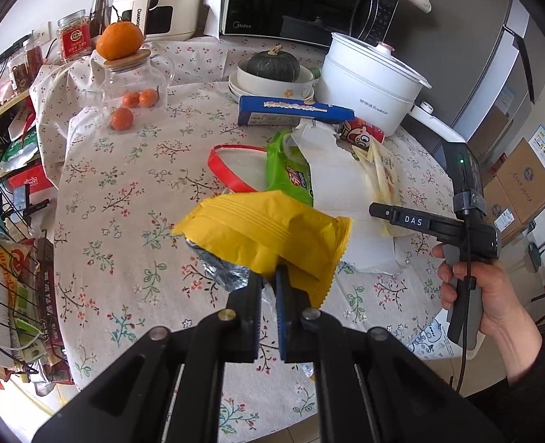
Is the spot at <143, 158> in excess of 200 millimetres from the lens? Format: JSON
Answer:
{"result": true}
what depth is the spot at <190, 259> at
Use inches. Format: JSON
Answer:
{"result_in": 8.4}
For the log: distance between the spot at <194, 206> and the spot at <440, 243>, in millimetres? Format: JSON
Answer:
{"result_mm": 291}
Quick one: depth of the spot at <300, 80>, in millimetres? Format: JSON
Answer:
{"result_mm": 358}
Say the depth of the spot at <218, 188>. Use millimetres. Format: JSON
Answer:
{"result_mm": 269}
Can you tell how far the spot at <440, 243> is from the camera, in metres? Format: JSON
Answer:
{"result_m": 0.196}
